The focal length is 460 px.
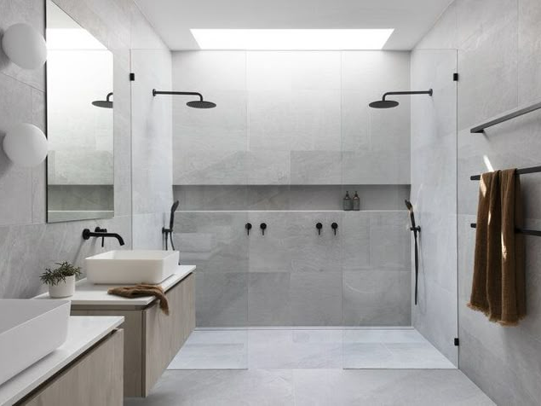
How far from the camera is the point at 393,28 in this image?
3758mm

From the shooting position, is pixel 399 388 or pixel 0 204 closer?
pixel 0 204

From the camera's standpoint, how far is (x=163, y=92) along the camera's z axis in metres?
3.42

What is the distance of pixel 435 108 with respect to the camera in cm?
334

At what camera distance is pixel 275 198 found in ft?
11.1

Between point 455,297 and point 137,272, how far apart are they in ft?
7.37

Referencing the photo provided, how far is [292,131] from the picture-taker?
133 inches

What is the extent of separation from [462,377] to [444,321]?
40cm

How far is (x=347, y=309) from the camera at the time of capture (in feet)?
10.9

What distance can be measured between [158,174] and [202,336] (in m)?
1.23

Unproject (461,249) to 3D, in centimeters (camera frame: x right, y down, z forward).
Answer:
(136, 33, 323)

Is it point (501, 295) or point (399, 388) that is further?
point (399, 388)

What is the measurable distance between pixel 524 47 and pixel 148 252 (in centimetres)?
252

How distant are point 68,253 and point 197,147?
1223mm

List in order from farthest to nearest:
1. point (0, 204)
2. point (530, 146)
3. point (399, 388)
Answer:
point (399, 388), point (530, 146), point (0, 204)

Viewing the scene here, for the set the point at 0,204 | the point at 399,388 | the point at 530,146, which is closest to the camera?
the point at 0,204

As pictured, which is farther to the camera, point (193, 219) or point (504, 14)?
point (193, 219)

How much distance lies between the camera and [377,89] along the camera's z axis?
330cm

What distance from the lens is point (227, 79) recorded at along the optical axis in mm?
3410

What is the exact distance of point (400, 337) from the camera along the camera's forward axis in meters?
3.30

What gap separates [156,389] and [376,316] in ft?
5.23

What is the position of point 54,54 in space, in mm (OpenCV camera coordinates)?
(-1084, -748, 2337)

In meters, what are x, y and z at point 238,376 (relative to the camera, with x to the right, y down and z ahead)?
(-0.22, 1.22, 3.23)
